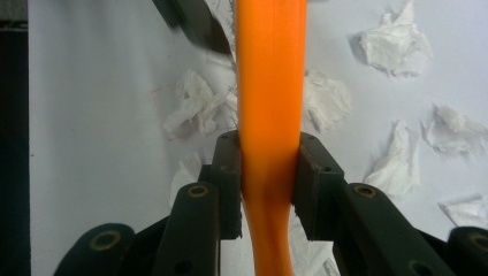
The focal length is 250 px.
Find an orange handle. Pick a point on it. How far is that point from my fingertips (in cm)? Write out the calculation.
Where the fingertips would meet: at (263, 152), depth ≈ 11.2 cm
Orange handle: at (269, 18), depth ≈ 7.4 cm
Forward = object depth - fingertip depth = 7.4 - 11.2 = -3.8 cm
Right of the fingertips ≈ -0.1 cm
Down from the fingertips ≈ -4.2 cm
Total distance = sqrt(forward^2 + right^2 + down^2) = sqrt((-3.8)^2 + (-0.1)^2 + (-4.2)^2) = 5.7 cm
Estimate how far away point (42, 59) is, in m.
0.188
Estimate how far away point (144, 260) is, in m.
0.062
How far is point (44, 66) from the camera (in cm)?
18.7
